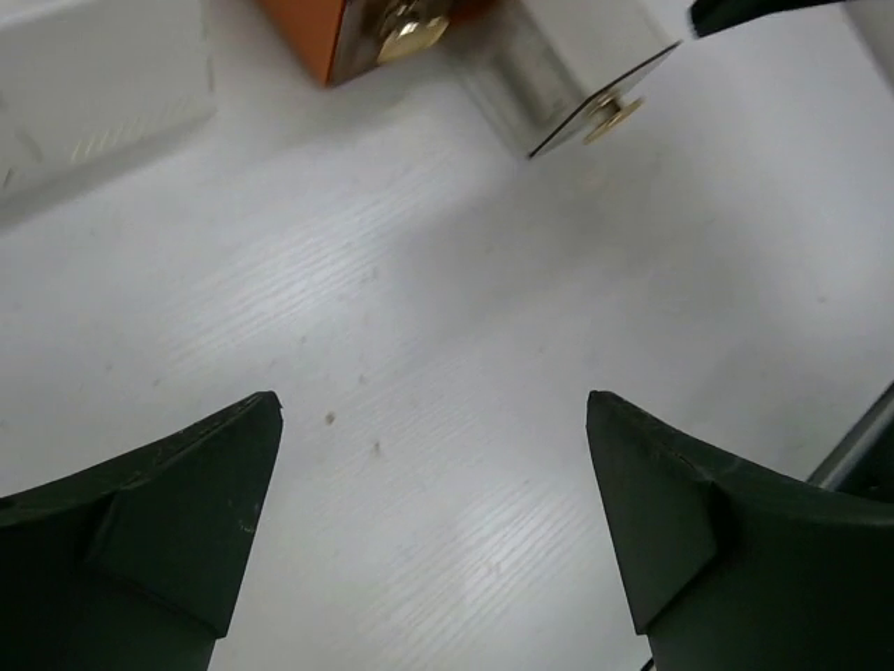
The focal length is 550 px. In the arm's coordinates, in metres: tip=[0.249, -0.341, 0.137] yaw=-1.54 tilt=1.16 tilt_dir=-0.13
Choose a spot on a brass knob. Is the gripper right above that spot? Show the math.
Brass knob: at (609, 111)
Where the gripper would land: (352, 437)
Error right in the image: about 0.134 m
Error up in the image: about 0.184 m
Image right, in the arm's axes = (cos(yaw), sin(yaw)) = (cos(-1.54), sin(-1.54)) = (0.031, -1.000)
Image up, in the arm's axes = (-sin(yaw), cos(yaw)) = (1.000, 0.031)
Move = error right * image right + error up * image up = 0.134 * (0.031, -1.000) + 0.184 * (1.000, 0.031) = (0.188, -0.128) m
New position = tip + move = (0.249, -0.341) + (0.188, -0.128) = (0.437, -0.469) m
Distance to move = sqrt(0.188^2 + (-0.128)^2) = 0.227 m
Lined up (within 0.02 m)? 0.227 >= 0.02, so no
